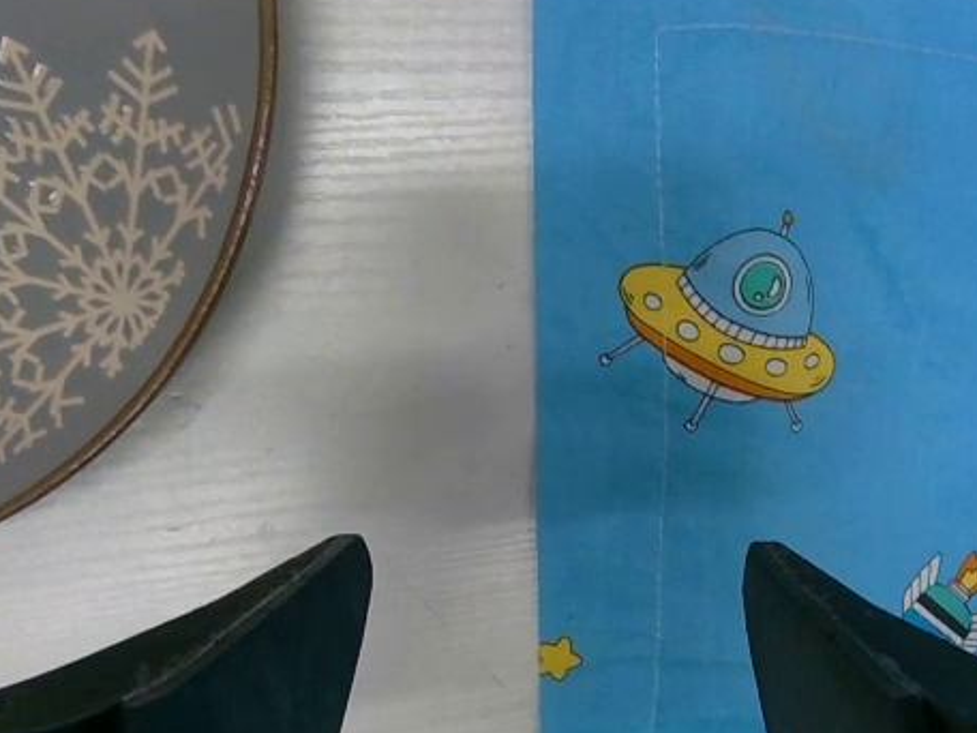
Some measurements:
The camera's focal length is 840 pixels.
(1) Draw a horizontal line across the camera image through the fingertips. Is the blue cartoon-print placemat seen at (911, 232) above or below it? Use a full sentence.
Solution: The blue cartoon-print placemat seen at (911, 232) appears above the fingertips in the camera image.
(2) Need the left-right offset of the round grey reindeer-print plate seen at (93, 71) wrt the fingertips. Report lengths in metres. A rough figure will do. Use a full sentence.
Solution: Taken left-right from the claw, the round grey reindeer-print plate seen at (93, 71) is located 0.09 metres left.
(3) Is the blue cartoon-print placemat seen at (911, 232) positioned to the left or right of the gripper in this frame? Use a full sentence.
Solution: The blue cartoon-print placemat seen at (911, 232) lies to the gripper's right.
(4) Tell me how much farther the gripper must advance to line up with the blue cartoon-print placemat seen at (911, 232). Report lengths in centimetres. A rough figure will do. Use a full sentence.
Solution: Looking down the gripper's axis, the fingertips are behind the blue cartoon-print placemat seen at (911, 232) by 9 centimetres.
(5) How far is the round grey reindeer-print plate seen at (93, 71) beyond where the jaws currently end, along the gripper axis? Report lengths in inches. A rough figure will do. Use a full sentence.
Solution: To be level with the round grey reindeer-print plate seen at (93, 71), the gripper must still advance 3 inches.
